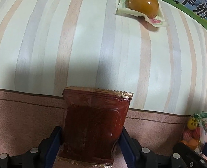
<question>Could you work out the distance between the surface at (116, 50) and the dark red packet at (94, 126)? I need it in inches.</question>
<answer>Approximately 3.0 inches.</answer>
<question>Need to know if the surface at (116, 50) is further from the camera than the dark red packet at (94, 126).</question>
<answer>yes</answer>
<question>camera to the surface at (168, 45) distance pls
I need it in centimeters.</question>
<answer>12.5 centimeters from the camera.</answer>
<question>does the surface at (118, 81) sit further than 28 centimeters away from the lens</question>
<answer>no</answer>
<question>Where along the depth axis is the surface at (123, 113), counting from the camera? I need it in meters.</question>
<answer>Somewhere near 0.085 meters.</answer>
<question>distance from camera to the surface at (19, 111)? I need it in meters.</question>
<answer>I'd estimate 0.098 meters.</answer>
